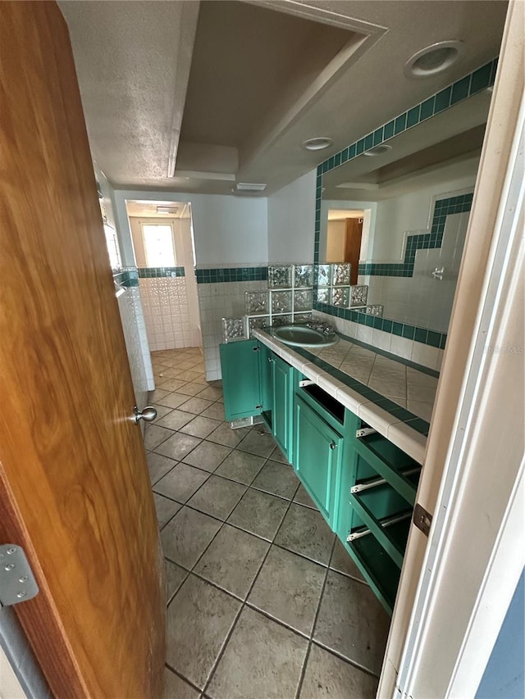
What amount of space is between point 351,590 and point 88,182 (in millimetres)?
1865

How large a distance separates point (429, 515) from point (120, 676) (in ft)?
2.46

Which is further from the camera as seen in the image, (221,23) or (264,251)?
(264,251)

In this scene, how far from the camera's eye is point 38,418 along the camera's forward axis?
0.39 meters

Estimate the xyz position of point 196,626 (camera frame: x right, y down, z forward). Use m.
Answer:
(-0.28, 1.16, 1.16)

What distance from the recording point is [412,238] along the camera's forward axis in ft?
4.75

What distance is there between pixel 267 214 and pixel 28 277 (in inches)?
120

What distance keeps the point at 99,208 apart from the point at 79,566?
3.01ft

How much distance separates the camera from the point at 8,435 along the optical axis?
1.07 ft

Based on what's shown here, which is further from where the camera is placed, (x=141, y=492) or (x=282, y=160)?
(x=282, y=160)

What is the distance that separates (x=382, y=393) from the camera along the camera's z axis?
1.16 metres

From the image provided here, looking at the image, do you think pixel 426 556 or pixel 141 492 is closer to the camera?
pixel 426 556

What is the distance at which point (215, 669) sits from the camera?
1.04 metres

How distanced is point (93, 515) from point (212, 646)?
103 centimetres

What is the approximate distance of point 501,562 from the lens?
1.52 ft

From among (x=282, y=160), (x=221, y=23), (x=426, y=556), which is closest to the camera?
(x=426, y=556)

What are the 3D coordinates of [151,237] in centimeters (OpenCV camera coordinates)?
(-169, -171, 421)

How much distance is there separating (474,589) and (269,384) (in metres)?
1.67

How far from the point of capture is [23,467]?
348 mm

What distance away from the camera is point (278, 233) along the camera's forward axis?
9.37 feet

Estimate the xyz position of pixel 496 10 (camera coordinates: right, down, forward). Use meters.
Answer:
(0.66, -0.95, 0.78)

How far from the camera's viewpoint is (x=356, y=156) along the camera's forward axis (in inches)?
65.2

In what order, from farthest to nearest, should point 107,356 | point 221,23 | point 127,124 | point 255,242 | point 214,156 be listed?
point 255,242 > point 214,156 > point 127,124 > point 221,23 > point 107,356
